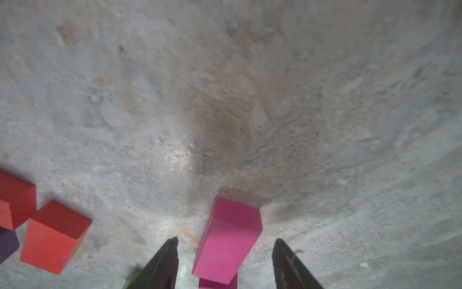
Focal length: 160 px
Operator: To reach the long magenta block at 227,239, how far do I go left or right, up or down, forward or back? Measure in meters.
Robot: 0.001 m to the right, 0.001 m up and 0.002 m forward.
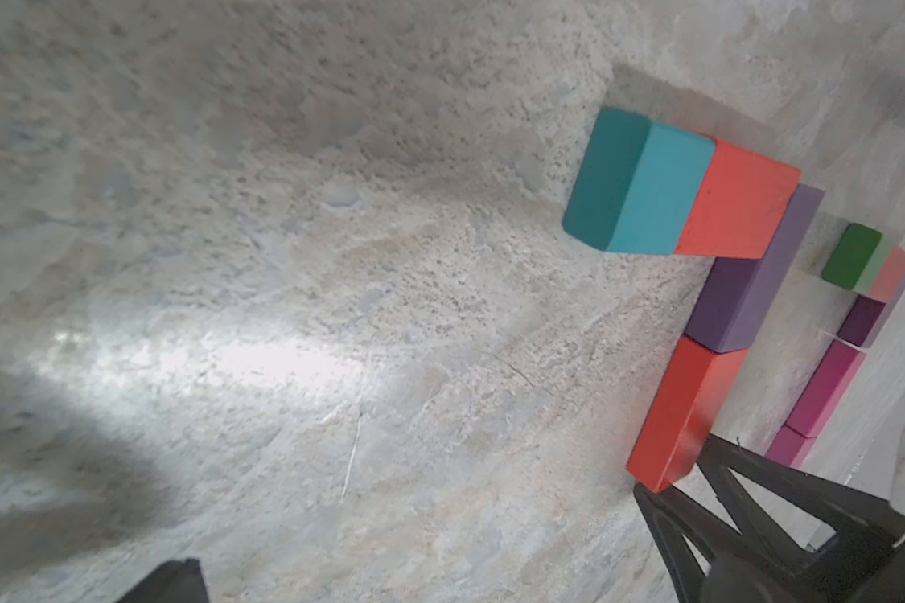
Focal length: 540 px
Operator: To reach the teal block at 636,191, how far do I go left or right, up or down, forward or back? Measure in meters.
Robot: 0.040 m to the right, 0.049 m up and 0.054 m forward.
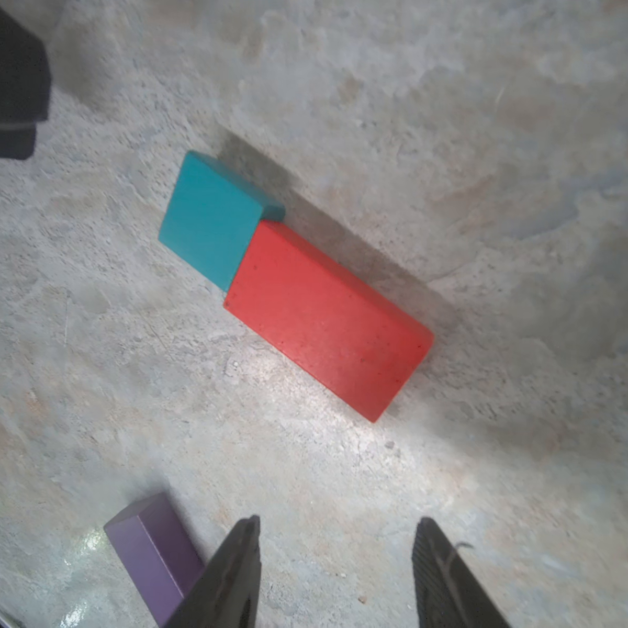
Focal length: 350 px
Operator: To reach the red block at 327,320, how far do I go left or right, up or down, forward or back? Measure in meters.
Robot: 0.003 m to the left, 0.043 m up and 0.034 m forward.
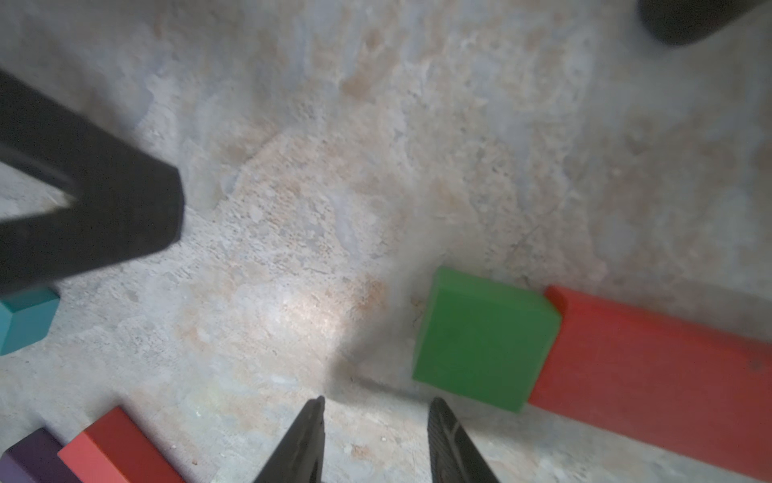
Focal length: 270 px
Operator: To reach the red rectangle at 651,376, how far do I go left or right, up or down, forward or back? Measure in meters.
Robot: 0.068 m to the right, 0.033 m up and 0.015 m back.
